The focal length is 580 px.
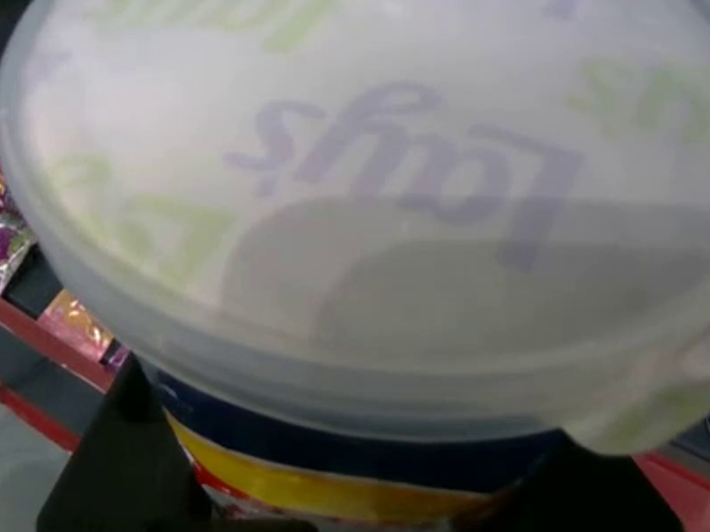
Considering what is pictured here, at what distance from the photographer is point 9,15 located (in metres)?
0.45

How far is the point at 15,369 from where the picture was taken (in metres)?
1.09

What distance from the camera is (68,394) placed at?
1.08m

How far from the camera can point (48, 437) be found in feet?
3.52

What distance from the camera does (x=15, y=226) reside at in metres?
0.78

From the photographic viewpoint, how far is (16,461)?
42.63 inches
